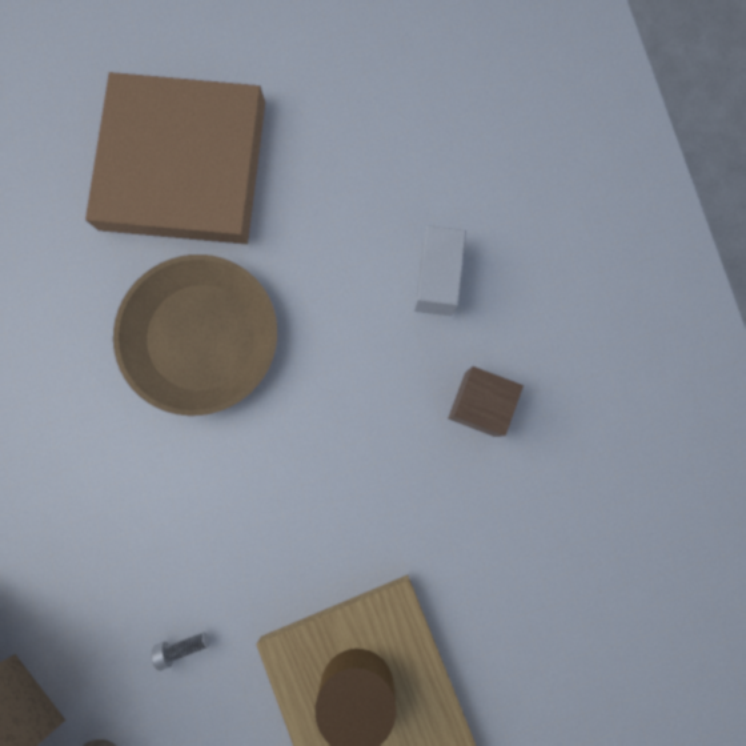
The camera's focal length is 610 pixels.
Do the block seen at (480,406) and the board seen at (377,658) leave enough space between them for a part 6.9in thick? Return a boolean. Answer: False
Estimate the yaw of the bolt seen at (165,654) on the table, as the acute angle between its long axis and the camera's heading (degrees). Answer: 70 deg.
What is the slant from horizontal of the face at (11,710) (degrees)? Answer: 90 deg.
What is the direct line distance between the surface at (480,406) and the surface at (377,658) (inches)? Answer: 7.6in.
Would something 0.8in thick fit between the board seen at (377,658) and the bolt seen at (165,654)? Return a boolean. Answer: True
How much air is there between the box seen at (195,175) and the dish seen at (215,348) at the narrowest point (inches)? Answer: 0.7in.
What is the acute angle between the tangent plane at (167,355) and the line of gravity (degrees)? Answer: 90 deg.
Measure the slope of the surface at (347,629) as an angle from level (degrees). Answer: 0 deg.
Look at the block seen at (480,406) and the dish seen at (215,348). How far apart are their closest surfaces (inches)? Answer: 5.6in.
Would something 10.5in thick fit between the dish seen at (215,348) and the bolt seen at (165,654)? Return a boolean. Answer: False
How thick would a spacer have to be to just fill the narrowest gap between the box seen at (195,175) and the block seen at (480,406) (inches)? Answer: 8.0in.
